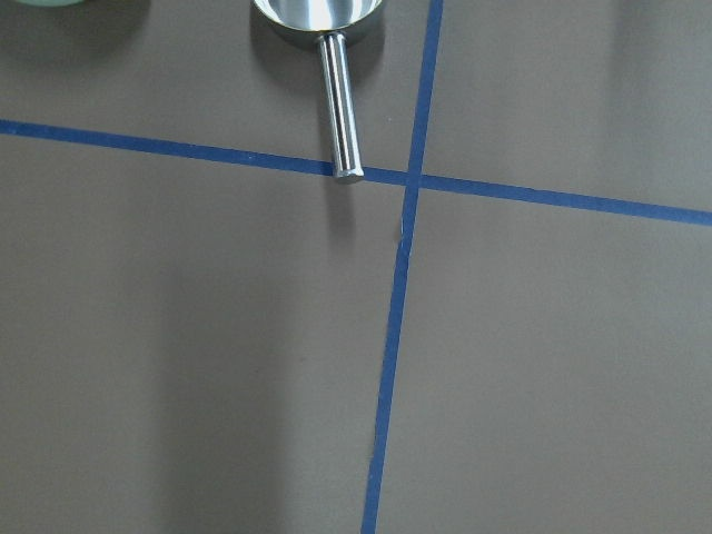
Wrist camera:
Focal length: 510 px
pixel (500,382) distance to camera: 371 millimeters
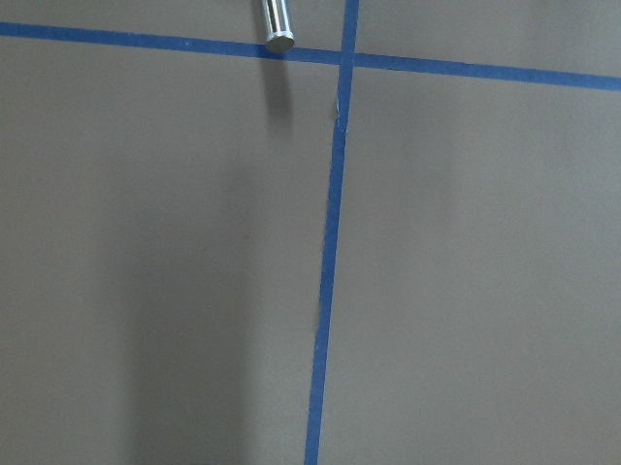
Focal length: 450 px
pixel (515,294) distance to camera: 335 millimeters
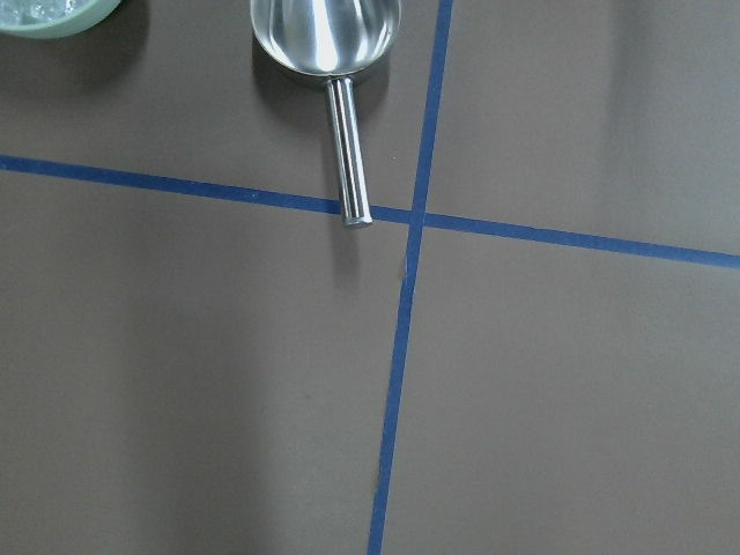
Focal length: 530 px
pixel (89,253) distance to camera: 370 millimeters
